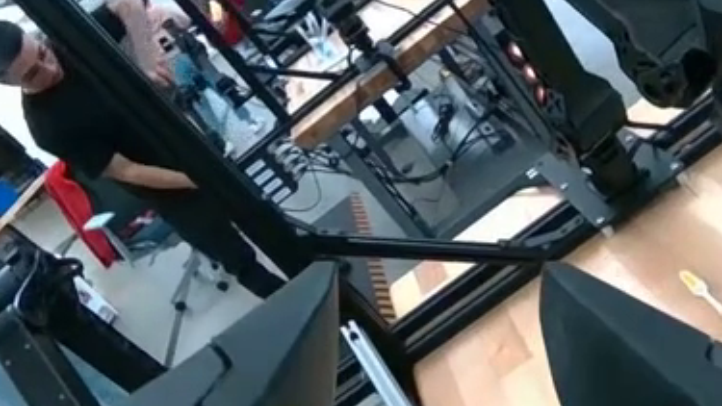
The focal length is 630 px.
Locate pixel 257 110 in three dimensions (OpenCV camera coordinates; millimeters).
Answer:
(-371, -335, 2267)

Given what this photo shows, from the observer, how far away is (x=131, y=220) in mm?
3628

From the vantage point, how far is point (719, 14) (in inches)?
15.02

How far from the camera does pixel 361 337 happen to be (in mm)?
760

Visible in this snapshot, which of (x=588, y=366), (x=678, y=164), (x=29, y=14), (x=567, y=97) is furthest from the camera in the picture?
(x=678, y=164)

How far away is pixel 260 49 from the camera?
288.9cm

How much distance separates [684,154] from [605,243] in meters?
0.14

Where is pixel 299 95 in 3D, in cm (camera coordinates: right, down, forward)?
(-22.7, -40.6, 234.9)

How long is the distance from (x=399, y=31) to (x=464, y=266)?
1351 mm

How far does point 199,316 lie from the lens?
12.258 ft

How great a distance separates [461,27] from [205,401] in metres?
1.99

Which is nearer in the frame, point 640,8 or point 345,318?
point 640,8

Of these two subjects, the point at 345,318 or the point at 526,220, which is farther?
the point at 526,220

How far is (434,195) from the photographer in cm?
248.6

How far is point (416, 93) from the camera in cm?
341.5

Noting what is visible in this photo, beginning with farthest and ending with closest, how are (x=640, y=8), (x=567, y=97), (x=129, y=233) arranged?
(x=129, y=233), (x=567, y=97), (x=640, y=8)

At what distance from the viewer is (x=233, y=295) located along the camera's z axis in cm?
364.4

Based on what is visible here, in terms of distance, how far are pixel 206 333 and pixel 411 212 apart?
178.7 cm

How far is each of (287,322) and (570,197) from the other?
767mm

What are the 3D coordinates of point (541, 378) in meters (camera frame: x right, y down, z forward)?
(0.191, 0.183, 0.651)

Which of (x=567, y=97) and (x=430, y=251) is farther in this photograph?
(x=430, y=251)

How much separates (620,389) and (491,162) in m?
2.41

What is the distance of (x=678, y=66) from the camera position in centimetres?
44.2
